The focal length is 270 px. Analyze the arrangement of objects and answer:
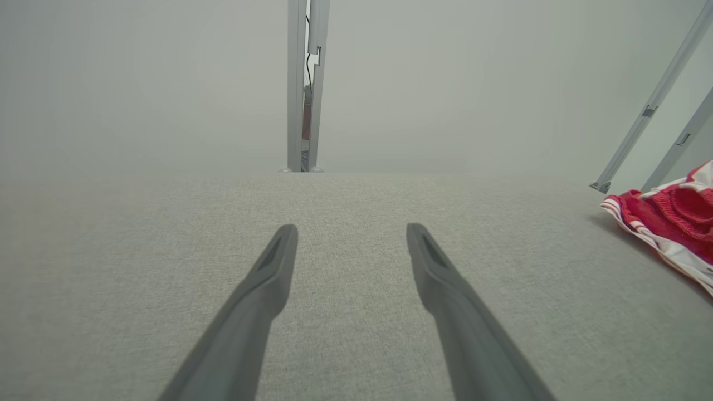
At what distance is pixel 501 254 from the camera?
0.250 metres

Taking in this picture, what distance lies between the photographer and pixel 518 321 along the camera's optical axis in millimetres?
190

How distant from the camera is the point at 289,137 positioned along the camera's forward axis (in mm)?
606

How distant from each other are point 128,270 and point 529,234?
0.355 m

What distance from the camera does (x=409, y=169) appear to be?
73.3 cm

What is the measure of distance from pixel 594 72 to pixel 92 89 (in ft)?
3.629

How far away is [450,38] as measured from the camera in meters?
0.568

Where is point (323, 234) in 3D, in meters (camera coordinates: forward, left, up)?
(0.240, 0.030, -0.018)

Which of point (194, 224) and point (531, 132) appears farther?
point (531, 132)

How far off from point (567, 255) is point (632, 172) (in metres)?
0.912

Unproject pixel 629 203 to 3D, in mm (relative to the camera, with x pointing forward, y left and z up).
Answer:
(324, -336, 14)

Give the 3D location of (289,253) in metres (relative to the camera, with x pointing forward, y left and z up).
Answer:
(0.087, 0.021, -0.012)

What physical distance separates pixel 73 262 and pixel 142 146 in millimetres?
454

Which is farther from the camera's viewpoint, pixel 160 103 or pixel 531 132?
pixel 531 132

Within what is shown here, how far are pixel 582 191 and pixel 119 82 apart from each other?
0.829m

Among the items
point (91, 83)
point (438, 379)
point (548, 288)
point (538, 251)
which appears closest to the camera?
point (438, 379)

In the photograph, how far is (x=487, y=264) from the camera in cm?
23.6

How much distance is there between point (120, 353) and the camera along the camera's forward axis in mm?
136

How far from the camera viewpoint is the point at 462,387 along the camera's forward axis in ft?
0.201

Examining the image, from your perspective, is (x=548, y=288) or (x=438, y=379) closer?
(x=438, y=379)

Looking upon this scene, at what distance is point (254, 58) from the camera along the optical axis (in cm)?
50.0

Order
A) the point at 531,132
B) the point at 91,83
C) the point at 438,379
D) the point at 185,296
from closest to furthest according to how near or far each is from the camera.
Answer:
the point at 438,379 < the point at 185,296 < the point at 91,83 < the point at 531,132

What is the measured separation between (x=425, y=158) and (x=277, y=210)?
546mm
